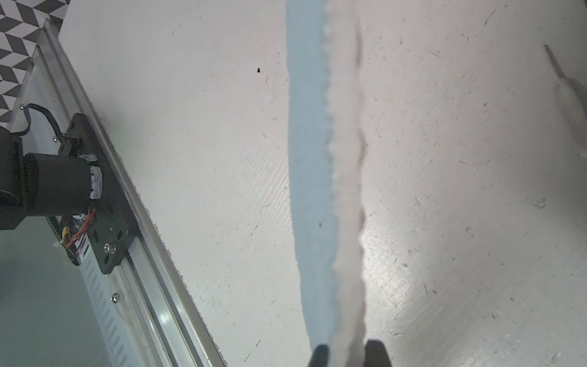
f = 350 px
1. I want to know how far the surface at (142,255) is from the camera.
A) 358 millimeters
B) 218 millimeters
A) 358 millimeters
2. I want to know how far the surface at (226,271) is from the camera.
A) 552 millimeters
B) 291 millimeters
B) 291 millimeters
3. I want to know how far the surface at (75,127) is from the camera.
A) 1766 millimeters
B) 880 millimeters
C) 438 millimeters
C) 438 millimeters
4. I want to know how far the surface at (148,171) is from the camera.
A) 212 millimeters
B) 359 millimeters
C) 125 millimeters
D) 607 millimeters
B) 359 millimeters
5. I want to know how far the surface at (132,115) is from the camera.
A) 686 millimeters
B) 383 millimeters
B) 383 millimeters
6. I want to know how far the surface at (117,257) is from the camera.
A) 812 millimeters
B) 374 millimeters
B) 374 millimeters
7. What's the distance to the surface at (116,225) from the camera position?
A) 176 millimeters
B) 783 millimeters
C) 372 millimeters
C) 372 millimeters
8. How far are the surface at (132,115) and the surface at (226,271) from each other?
A) 201 millimeters
B) 303 millimeters
A) 201 millimeters
